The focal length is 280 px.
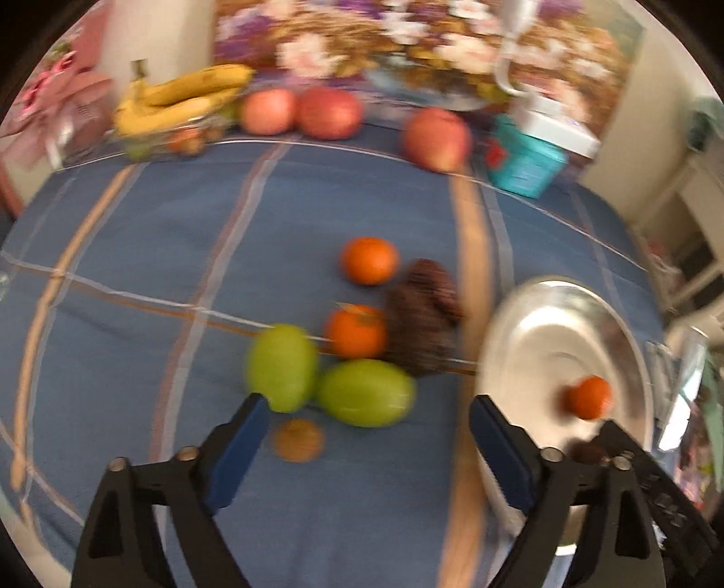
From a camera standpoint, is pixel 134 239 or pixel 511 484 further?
pixel 134 239

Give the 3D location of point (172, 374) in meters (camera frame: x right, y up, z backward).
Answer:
(-0.133, -0.039, -0.154)

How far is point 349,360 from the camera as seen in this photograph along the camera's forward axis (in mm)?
164

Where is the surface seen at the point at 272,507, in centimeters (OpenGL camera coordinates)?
(-5.7, -11.5, -13.3)

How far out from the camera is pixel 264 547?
0.390ft

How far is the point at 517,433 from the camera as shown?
0.253 ft

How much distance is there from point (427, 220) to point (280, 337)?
0.167 m

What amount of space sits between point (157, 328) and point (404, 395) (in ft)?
0.593

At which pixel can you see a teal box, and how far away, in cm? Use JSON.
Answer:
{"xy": [525, 165], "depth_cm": 25.2}

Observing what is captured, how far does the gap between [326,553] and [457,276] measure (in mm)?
225

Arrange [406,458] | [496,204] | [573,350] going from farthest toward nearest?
[496,204] → [573,350] → [406,458]

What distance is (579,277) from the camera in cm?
24.8

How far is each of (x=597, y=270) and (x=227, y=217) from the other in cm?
43.1

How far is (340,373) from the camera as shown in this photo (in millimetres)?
151

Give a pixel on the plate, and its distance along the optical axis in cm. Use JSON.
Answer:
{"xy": [543, 326], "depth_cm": 21.2}

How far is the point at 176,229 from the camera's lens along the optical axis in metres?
0.200

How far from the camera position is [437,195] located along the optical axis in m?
0.254

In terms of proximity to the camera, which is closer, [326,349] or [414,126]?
[326,349]

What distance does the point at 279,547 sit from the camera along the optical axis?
12.1cm

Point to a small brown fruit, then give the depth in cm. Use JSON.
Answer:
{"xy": [299, 440], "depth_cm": 13.7}
